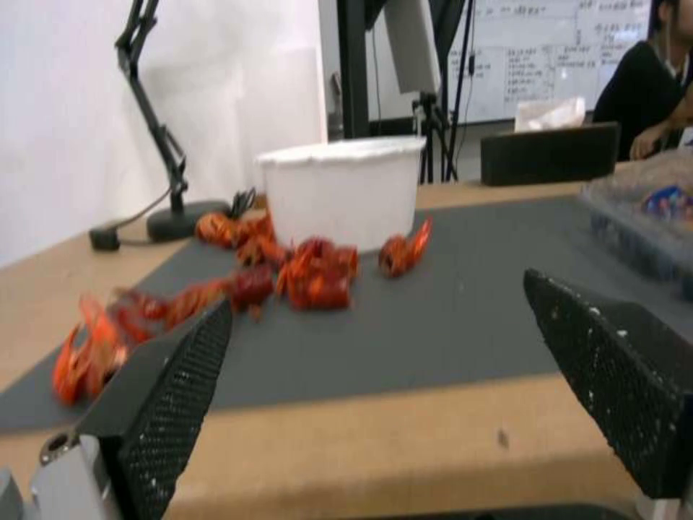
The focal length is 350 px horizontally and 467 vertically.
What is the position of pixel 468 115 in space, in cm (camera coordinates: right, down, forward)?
(86.6, -78.3, 246.2)

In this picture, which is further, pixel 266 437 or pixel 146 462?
pixel 266 437

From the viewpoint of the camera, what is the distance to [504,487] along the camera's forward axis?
6.35 inches

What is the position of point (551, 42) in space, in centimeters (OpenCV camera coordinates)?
(141.4, -113.7, 239.2)

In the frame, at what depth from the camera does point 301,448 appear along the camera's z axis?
0.179 m

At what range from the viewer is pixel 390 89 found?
8.125ft

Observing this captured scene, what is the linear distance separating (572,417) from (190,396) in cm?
18.0

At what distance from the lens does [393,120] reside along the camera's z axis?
2.522 meters

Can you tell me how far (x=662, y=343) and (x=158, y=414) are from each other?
111mm

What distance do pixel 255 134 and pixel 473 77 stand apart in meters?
2.136

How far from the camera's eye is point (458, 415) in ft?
0.611

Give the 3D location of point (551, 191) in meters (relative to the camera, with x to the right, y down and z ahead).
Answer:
(0.358, -0.095, 0.608)

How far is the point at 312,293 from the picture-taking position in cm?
29.7

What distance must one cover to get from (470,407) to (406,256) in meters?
0.173

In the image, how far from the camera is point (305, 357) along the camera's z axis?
24.6cm

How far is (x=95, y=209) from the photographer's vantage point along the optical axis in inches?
30.32

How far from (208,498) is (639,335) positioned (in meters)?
0.166

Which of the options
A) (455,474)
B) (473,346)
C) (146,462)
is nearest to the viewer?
(146,462)

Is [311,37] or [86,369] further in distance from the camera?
[311,37]

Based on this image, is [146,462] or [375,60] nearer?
[146,462]

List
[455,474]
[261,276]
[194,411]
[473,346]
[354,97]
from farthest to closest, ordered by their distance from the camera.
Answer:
1. [354,97]
2. [261,276]
3. [473,346]
4. [455,474]
5. [194,411]

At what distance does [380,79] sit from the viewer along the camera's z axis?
245.4cm

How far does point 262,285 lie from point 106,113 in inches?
25.12
